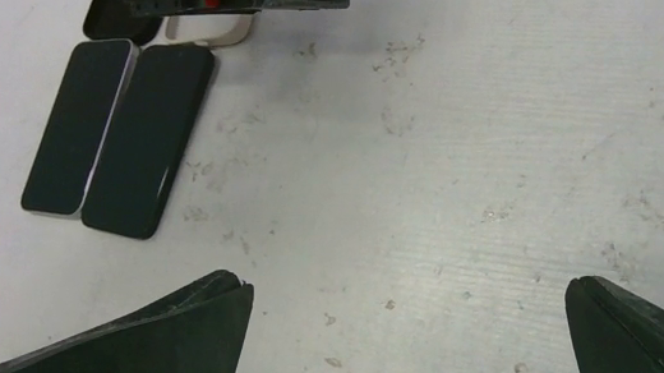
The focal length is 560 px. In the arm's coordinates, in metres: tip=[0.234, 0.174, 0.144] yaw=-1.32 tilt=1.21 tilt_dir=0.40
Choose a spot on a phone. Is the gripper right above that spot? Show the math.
Phone: at (155, 118)
Spot straight below the gripper: (510, 333)
Error right in the image ~ -0.250 m
Error up in the image ~ 0.160 m
Image right, in the arm's axes = (cos(yaw), sin(yaw)) = (cos(-1.32), sin(-1.32)) = (0.248, -0.969)
Image up, in the arm's axes = (-sin(yaw), cos(yaw)) = (0.969, 0.248)
Move = error right * image right + error up * image up = -0.250 * (0.248, -0.969) + 0.160 * (0.969, 0.248) = (0.093, 0.282) m
Target = tip + move = (0.234, 0.174) + (0.093, 0.282) = (0.327, 0.456) m
Length of the move = sqrt(0.093**2 + 0.282**2) = 0.297 m
Lined up (within 0.02 m)? 0.297 >= 0.02, so no
